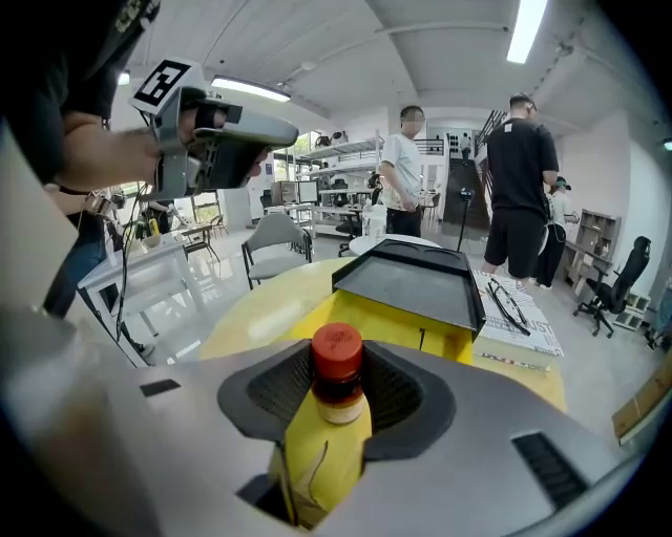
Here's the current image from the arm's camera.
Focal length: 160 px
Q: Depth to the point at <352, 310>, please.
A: 9.9in
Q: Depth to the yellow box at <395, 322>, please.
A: 8.9in
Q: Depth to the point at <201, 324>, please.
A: 48.9in
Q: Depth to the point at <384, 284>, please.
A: 9.5in
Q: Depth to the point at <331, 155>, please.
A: 127.5in
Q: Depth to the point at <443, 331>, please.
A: 7.6in
